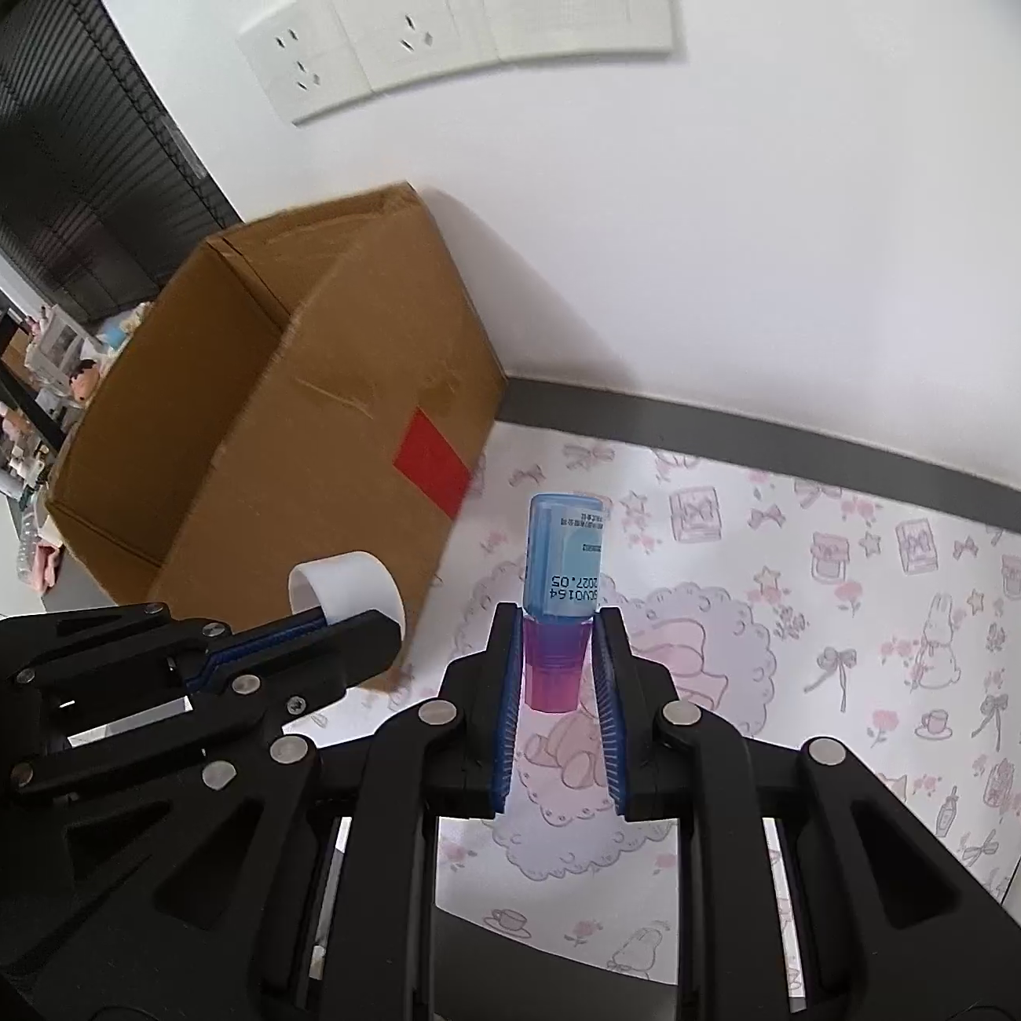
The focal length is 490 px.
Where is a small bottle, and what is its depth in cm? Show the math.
Position in the image: (565, 526)
Opposite edges: (524, 601), (596, 606)
Size in the image = sqrt((596 - 524)**2 + (606 - 601)**2) = 72 px
Physical size ~ 1.8 cm
Distance = focal length * physical size / size in the image = 490 * 1.8 / 72 = 12.2 cm
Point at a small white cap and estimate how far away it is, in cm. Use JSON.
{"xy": [346, 587], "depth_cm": 12.8}
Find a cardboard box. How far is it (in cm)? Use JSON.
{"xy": [303, 398], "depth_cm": 21.4}
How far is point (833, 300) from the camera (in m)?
0.243
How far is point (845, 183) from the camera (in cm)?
17.2
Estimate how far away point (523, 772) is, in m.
0.300
